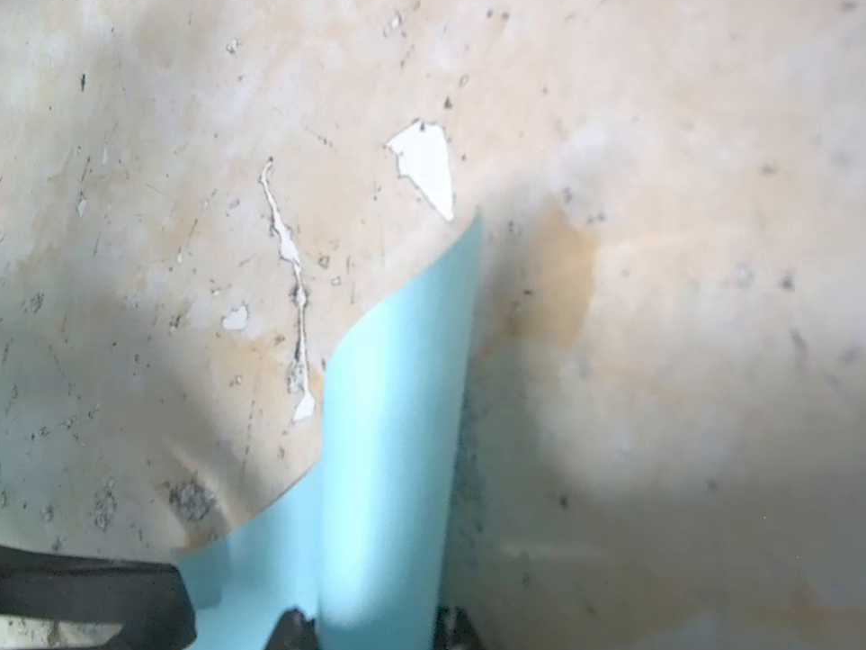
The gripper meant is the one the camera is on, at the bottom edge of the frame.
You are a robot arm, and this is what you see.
Please report the up or down distance, in the wrist camera image, between the gripper's pointing line and the paper at [342, 548]. Give it in millimeters. Leave out the unit. Count up as positive.
=> +20
In which direction and by how much should the end effector translate sideways to align with the paper at [342, 548] in millimeters? Leave out the unit. Count left as positive.
=> +2
